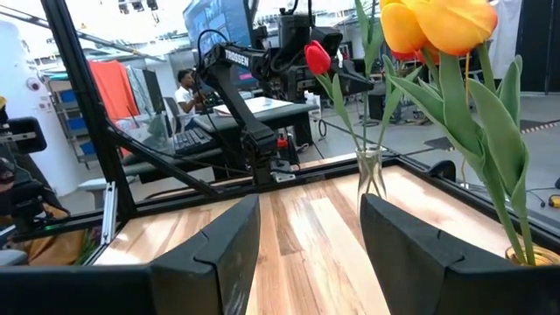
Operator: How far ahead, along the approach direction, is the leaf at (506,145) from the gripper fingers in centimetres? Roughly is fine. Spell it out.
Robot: seven centimetres
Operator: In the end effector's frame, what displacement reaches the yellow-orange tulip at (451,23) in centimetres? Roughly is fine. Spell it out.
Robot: right eight centimetres, up seven centimetres, forward eight centimetres
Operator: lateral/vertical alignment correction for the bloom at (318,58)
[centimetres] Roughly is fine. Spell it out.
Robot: right four centimetres, up five centimetres
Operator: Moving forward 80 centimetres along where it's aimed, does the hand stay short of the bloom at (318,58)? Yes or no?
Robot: no
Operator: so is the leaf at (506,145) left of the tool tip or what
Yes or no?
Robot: no
